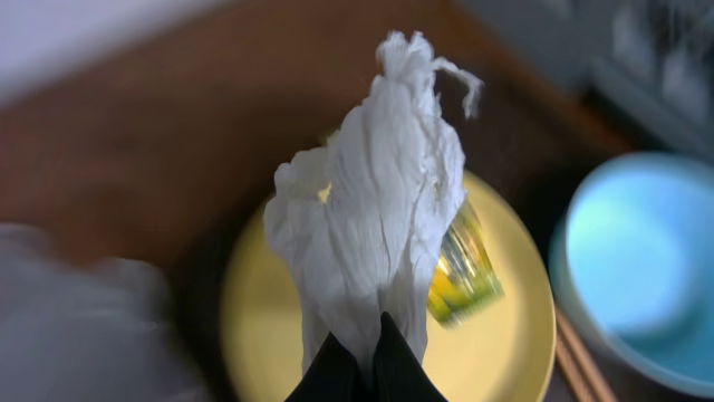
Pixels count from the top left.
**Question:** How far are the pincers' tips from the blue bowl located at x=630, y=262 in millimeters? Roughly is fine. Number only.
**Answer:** 227

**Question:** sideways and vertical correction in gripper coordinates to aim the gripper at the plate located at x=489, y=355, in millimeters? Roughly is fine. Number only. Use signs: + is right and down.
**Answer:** [78, 105]

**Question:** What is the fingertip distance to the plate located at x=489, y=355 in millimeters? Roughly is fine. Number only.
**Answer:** 154

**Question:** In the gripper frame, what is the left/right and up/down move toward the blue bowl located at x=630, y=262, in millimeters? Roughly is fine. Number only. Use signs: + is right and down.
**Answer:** [178, 67]

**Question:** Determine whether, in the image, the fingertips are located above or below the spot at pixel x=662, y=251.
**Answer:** below

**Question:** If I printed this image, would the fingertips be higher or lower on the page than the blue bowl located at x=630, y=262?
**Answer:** lower

